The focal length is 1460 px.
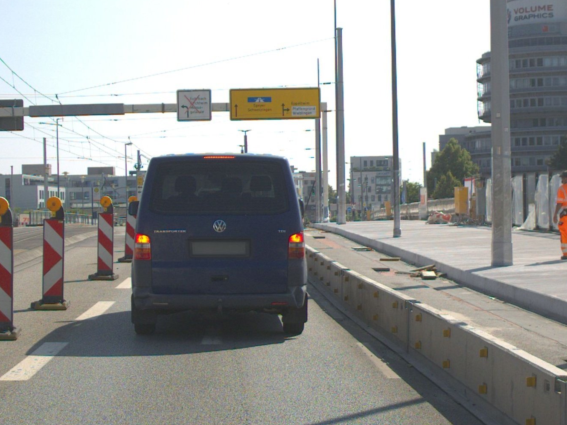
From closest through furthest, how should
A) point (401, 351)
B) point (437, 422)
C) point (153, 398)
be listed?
point (437, 422), point (153, 398), point (401, 351)

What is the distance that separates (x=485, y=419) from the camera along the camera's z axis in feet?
32.5

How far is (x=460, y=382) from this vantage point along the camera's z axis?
11.3 metres

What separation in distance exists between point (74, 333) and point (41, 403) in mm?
5318

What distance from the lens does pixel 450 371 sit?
11.7 m

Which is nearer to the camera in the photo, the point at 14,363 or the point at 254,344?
the point at 14,363

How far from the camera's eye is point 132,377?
40.4 ft

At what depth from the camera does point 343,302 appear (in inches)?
814

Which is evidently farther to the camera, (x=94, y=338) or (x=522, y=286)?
(x=522, y=286)

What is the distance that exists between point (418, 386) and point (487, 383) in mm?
1584

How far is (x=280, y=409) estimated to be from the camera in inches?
407

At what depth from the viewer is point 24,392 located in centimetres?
1130

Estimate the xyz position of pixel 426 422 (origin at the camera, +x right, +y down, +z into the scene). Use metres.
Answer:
(0.97, 1.40, 9.87)

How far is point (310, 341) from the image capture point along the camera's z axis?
15.3 meters

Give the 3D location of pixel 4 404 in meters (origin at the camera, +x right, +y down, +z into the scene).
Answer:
(-2.03, 1.39, 10.61)

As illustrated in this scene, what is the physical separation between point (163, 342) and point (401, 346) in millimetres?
2491

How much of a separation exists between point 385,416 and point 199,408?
137 centimetres

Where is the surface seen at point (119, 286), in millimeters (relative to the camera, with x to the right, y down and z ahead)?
(-2711, 1217, 24152)

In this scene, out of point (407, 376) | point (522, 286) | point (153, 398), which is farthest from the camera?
point (522, 286)

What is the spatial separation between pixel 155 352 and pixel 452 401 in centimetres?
421

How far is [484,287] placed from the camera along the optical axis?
1000 inches

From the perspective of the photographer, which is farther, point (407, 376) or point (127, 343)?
point (127, 343)

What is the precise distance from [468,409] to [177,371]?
123 inches
